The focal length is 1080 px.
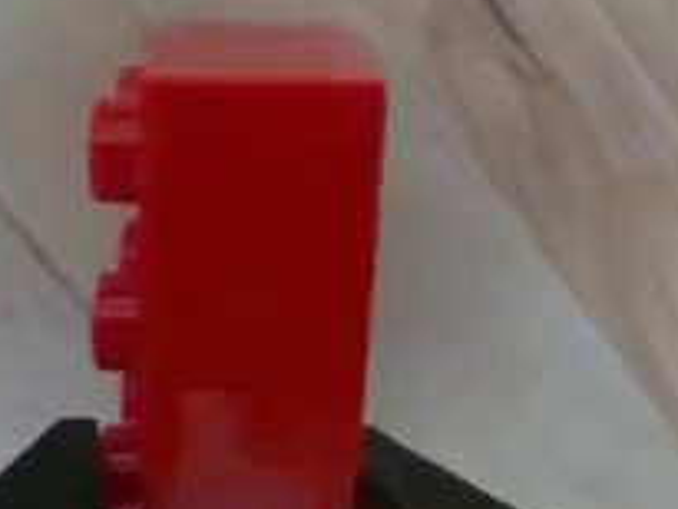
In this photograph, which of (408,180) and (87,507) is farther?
(408,180)

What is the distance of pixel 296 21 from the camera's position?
4.41 inches

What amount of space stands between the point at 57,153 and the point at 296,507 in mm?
47

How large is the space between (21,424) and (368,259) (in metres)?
0.06

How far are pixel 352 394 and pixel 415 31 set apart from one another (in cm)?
4.1

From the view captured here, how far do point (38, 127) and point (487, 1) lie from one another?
0.05 m

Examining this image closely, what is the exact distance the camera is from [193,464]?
0.299 ft

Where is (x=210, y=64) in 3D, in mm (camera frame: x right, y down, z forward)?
(-11, -16, 88)

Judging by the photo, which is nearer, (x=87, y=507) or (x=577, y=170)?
(x=87, y=507)

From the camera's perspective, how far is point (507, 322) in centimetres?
12.5

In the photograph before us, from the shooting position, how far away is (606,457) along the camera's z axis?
0.13m

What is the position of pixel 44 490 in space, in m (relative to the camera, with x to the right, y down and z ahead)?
(-0.024, 0.019, 0.083)

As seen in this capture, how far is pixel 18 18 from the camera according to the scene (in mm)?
109

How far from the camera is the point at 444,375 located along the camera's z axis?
0.416ft

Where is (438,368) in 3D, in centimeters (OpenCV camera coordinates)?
(1.1, 1.3, 12.6)

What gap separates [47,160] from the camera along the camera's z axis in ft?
0.38

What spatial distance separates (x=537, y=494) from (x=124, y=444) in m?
0.06

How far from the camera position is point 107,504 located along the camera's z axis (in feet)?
0.30

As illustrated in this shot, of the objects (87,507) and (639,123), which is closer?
(87,507)

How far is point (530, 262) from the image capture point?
0.404ft
